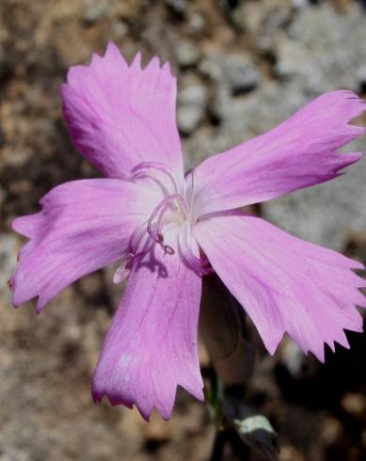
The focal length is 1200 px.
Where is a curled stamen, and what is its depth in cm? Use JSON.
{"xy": [160, 217], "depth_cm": 8.7}
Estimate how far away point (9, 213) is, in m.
0.121
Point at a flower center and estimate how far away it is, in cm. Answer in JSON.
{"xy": [164, 219], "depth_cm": 8.9}
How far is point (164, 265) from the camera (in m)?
0.087
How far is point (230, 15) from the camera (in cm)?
13.0
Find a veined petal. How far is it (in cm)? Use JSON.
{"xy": [152, 338], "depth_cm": 8.4}
